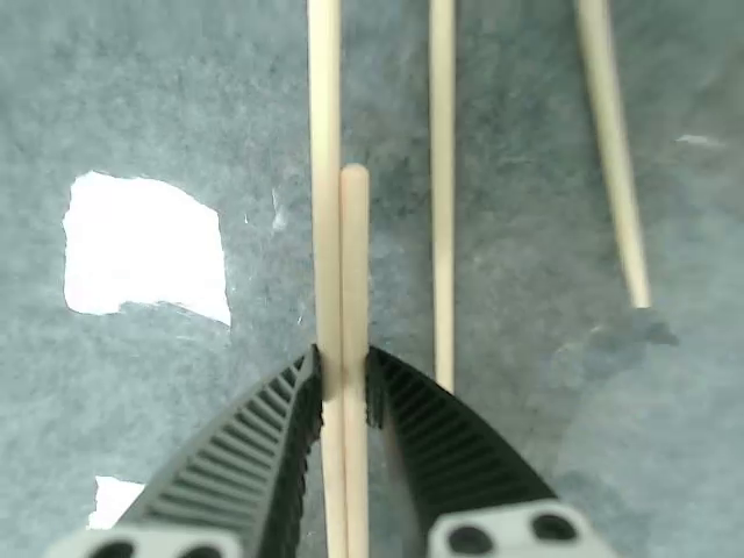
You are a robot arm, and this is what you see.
### I need the width of the scrap.
A. 0.09 m
B. 0.05 m
B. 0.05 m

